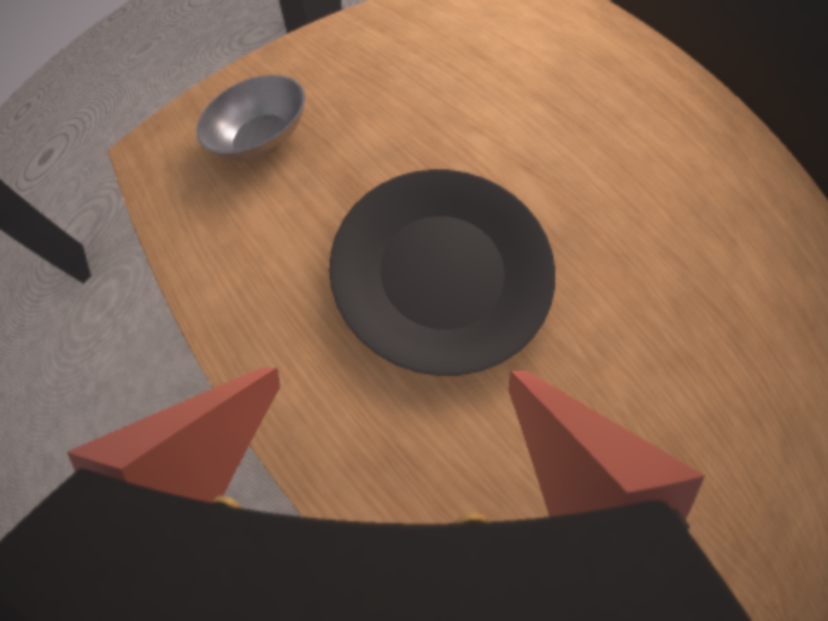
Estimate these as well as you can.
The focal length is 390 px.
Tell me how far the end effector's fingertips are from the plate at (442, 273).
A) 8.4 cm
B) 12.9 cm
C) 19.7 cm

C)

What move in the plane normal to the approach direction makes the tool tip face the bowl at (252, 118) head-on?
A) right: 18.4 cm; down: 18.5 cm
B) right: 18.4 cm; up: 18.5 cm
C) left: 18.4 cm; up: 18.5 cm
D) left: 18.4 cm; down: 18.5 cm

C)

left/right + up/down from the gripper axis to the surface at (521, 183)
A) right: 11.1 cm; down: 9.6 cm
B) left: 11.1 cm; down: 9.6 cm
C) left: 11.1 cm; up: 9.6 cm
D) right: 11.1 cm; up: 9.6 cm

D)

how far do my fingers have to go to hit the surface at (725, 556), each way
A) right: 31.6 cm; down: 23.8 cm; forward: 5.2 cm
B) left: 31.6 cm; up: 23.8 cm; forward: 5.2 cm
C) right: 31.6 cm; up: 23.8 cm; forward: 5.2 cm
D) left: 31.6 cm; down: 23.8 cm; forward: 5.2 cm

A)

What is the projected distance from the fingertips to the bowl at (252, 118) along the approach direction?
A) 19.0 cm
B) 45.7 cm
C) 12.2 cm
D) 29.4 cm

D)

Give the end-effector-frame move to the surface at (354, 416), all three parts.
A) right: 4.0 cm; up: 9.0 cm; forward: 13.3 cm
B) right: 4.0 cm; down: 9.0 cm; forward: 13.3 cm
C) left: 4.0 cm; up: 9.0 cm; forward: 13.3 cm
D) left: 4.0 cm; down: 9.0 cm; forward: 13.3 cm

D)

